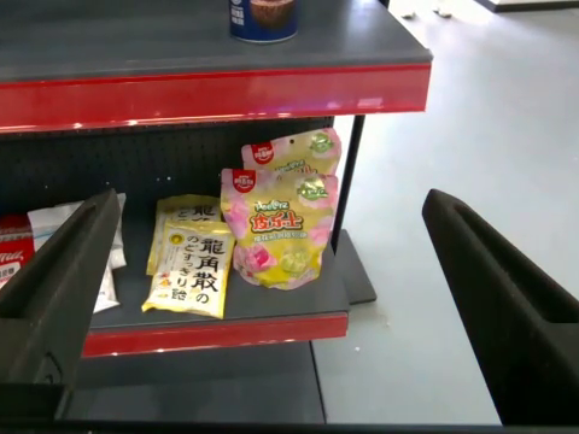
If the yellow packet @ (198, 241) were slid sideways to the farther side edge of the photo, which edge would it reach, right or left?
Right.
If the gripper ignored the item closer to the image's top edge, which of the yellow packet @ (198, 241) or the can @ (262, 18) would it pick?
The yellow packet.
If a crop mistakenly cut the yellow packet @ (198, 241) out of the photo, which half was kept, right or left?
Right.
